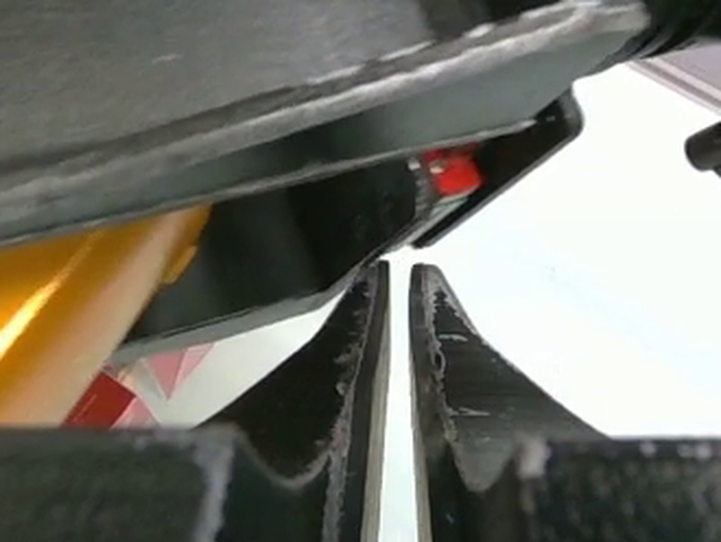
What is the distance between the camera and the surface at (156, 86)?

~7.8cm

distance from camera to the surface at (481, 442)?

~7.6cm

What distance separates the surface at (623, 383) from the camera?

~55.5cm

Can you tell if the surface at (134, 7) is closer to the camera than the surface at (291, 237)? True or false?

true

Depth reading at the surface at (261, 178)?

~8.7cm

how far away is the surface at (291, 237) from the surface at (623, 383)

~45.4cm

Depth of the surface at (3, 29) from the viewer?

~7.4cm

